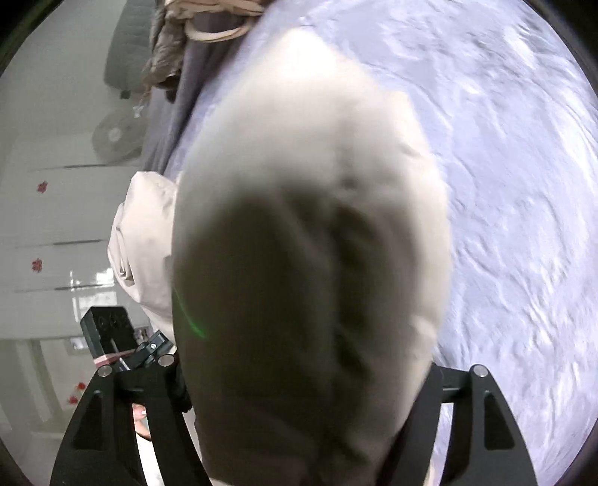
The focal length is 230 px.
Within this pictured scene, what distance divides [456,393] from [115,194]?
81.92 inches

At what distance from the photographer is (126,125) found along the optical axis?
4.366 ft

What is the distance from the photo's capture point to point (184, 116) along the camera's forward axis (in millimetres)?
401

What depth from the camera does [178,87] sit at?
33.5 cm

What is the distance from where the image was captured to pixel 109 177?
1381mm

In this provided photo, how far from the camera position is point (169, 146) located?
1.535ft

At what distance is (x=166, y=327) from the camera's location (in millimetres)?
166

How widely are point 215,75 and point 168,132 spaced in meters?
0.218

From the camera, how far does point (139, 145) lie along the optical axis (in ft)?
5.109

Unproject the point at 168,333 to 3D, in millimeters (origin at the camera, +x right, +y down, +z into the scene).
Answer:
(-105, 65, 166)

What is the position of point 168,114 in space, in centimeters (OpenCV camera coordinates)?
(-36.1, -41.1, 50.3)

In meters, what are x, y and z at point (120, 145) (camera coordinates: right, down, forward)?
(-1.469, -0.945, 1.391)

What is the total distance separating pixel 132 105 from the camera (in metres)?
1.262

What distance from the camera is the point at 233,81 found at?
220mm
